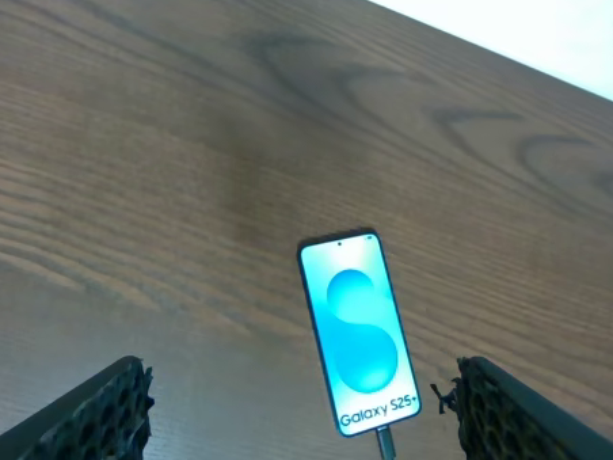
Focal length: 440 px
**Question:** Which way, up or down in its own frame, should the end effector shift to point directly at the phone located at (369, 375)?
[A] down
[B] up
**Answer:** A

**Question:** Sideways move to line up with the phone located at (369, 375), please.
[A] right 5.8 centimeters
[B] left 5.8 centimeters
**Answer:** A

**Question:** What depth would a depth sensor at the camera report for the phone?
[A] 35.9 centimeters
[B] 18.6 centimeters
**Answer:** A

